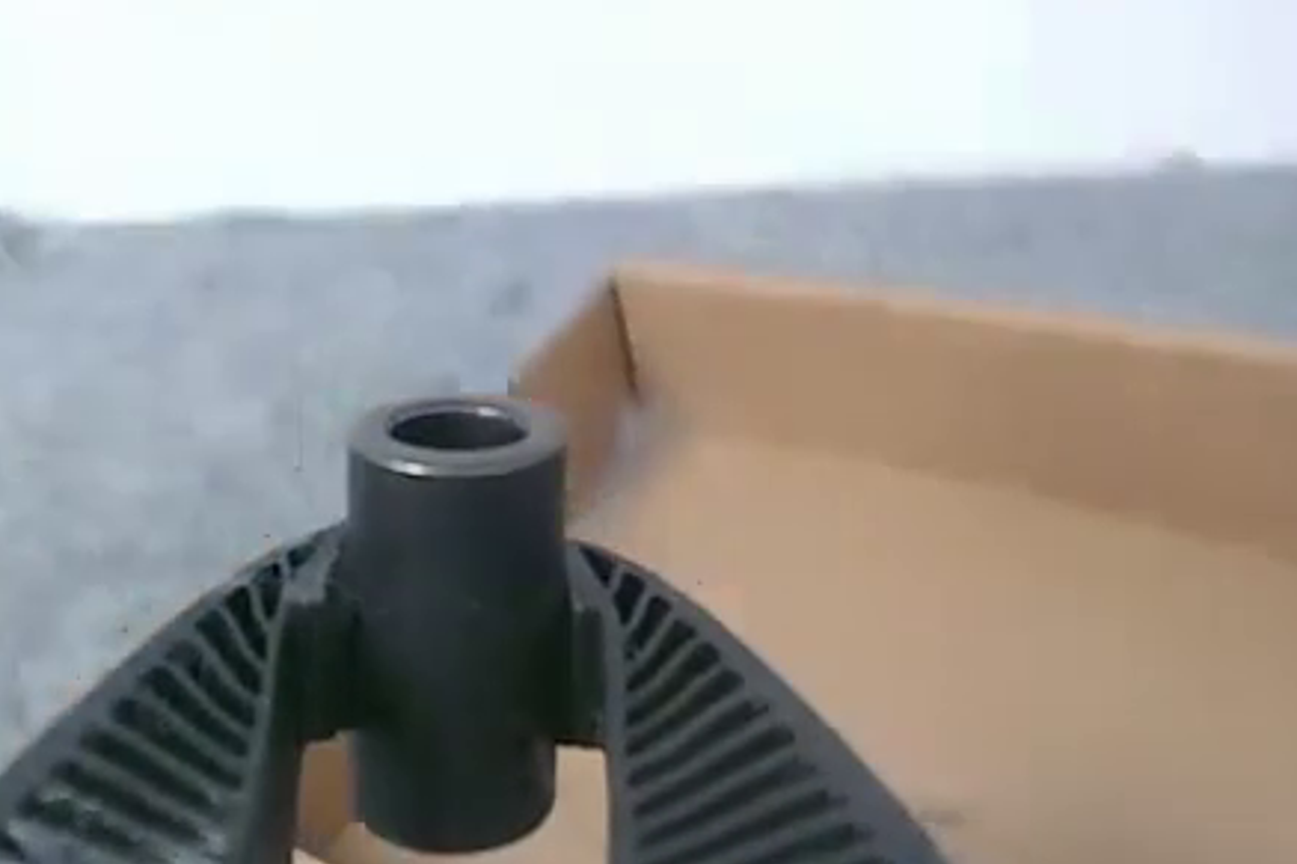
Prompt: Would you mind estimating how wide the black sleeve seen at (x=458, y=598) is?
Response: Around 1.8 centimetres.

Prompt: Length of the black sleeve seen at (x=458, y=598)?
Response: Around 4.1 centimetres.

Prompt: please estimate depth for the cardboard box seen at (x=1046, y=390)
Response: Around 27.2 centimetres.

